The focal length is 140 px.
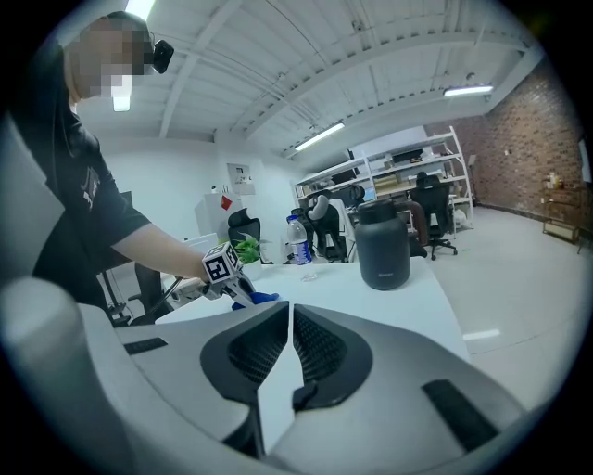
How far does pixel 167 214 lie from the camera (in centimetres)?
145.9

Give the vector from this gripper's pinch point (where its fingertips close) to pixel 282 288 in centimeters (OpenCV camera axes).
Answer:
(-4.3, 13.3, 35.9)

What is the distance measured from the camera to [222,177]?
204.1cm

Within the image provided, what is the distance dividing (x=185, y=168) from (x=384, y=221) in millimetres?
2496

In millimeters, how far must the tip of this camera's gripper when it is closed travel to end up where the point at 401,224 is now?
298

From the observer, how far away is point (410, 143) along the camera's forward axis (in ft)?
6.57

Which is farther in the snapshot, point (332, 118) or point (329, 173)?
point (329, 173)

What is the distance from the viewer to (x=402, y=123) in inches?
90.92

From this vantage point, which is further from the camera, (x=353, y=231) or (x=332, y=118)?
(x=332, y=118)

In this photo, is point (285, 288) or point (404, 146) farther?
point (404, 146)

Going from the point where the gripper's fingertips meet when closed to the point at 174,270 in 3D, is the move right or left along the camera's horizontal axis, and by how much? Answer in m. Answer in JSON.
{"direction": "left", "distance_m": 0.277}

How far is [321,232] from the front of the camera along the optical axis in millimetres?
1633

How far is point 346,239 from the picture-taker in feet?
4.66

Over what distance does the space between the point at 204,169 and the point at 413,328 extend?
8.766ft

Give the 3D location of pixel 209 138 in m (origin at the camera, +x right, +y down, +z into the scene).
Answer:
(-1.551, -1.712, 1.984)

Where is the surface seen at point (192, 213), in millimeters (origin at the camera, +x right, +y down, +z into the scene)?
(-1498, -294, 1733)

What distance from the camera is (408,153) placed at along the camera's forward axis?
2.33m

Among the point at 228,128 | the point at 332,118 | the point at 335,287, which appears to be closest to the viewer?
the point at 335,287

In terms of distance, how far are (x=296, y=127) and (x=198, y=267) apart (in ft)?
10.44

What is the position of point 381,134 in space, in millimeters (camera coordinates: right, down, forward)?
(2111, -2474, 2741)

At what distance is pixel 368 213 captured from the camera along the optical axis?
0.29 m

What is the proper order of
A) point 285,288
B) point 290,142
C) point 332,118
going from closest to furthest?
1. point 285,288
2. point 332,118
3. point 290,142

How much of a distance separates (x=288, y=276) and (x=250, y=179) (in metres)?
2.37

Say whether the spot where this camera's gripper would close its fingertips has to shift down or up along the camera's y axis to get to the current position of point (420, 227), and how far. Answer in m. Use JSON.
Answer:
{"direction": "up", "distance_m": 0.069}

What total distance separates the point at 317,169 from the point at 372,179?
2.20 m

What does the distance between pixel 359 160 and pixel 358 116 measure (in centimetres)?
97.0

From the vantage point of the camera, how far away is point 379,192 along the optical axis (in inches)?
94.63
